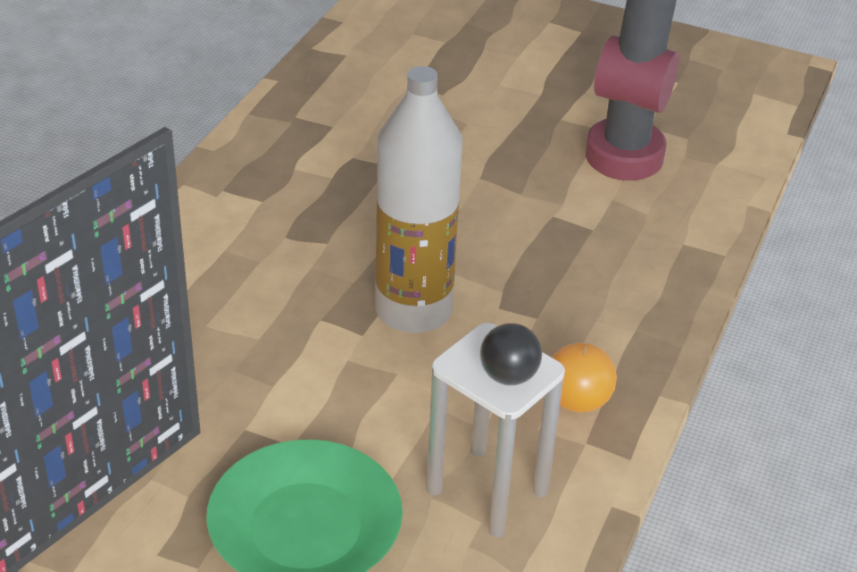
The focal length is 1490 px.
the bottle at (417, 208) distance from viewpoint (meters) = 1.55
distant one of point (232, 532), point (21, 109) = point (21, 109)
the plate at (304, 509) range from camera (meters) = 1.46
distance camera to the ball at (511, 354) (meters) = 1.32
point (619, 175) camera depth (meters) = 1.88
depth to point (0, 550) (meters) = 1.22
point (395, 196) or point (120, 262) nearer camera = point (120, 262)
